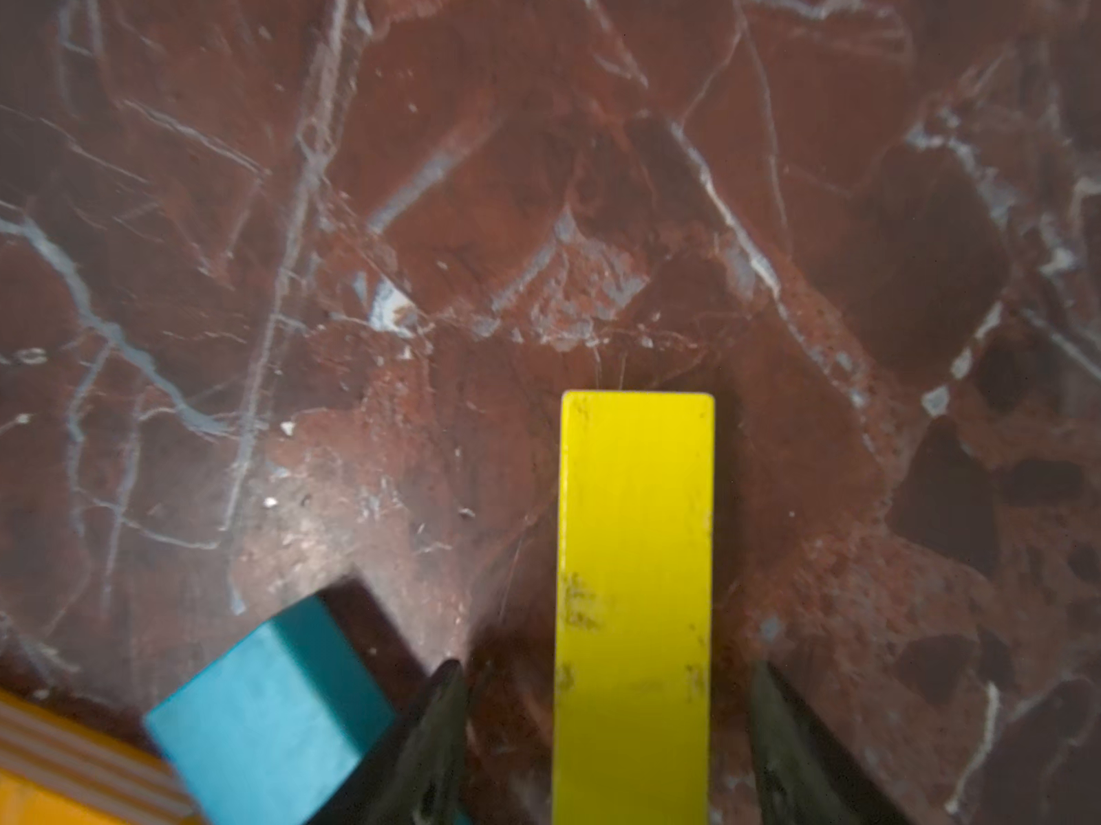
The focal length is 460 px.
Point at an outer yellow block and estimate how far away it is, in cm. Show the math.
Location: (638, 439)
Opposite edges: (557, 608), (710, 610)
Size in pixels = √((710 - 557)² + (610 - 608)²) = 153 px
Real size ≈ 2.9 cm
Distance = focal length · real size / size in pixels = 460 · 2.9 / 153 = 8.7 cm
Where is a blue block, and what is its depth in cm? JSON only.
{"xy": [276, 720], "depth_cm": 8.4}
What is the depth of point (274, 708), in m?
0.085
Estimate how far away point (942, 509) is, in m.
0.101
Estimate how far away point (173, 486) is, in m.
0.101
